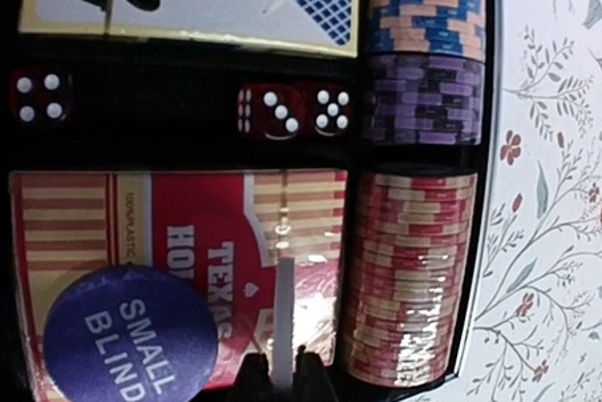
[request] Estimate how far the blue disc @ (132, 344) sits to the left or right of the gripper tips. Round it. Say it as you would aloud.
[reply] Four centimetres left
